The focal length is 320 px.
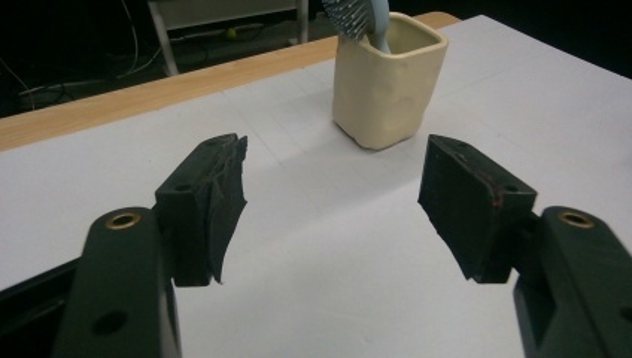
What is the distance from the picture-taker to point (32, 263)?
0.241m

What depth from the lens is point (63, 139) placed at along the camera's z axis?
333 mm

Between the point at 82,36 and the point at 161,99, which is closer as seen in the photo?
the point at 161,99

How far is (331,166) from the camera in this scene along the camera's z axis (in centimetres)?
32.6

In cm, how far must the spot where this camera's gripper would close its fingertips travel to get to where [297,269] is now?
16.0

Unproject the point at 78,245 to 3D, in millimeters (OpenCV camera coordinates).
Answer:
(-188, 52, 253)

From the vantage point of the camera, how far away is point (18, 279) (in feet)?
0.761

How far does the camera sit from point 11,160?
12.16 inches

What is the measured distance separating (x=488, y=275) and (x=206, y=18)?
70.03 inches

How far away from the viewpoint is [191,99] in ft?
1.289

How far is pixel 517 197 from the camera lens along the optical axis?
0.076 metres

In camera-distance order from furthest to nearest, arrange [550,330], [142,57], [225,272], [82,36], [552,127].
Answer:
1. [142,57]
2. [82,36]
3. [552,127]
4. [225,272]
5. [550,330]

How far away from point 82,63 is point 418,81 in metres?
1.626

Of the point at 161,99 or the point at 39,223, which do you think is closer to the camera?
the point at 39,223

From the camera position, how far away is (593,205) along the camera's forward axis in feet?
1.009

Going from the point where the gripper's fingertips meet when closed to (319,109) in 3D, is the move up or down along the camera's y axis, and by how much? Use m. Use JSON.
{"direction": "up", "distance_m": 0.079}

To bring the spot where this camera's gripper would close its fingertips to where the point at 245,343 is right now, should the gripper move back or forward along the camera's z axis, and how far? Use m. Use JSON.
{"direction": "forward", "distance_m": 0.103}

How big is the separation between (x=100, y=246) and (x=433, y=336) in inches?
8.61

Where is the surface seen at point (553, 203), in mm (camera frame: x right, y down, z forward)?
(227, 23, 307)

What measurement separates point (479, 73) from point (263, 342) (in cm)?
45.4

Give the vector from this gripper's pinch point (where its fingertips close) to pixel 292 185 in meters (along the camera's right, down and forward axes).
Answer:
(-0.027, 0.011, 0.199)

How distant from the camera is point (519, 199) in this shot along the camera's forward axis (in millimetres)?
76

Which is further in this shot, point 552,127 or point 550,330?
point 552,127

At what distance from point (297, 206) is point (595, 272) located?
242mm

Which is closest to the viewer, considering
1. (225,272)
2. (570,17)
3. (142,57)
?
(225,272)

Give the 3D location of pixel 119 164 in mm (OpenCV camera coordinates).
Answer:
(-191, -14, 313)

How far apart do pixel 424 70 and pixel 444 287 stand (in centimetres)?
18.3
